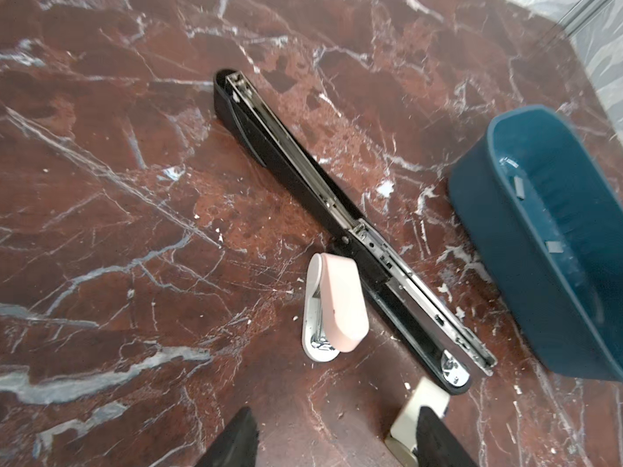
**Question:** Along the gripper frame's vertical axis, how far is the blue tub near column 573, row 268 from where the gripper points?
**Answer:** 8.1 centimetres down.

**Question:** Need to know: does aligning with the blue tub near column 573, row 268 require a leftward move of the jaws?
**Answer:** No.

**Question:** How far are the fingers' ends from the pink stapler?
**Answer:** Approximately 7.1 centimetres.

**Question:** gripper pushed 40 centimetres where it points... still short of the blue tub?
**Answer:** No.

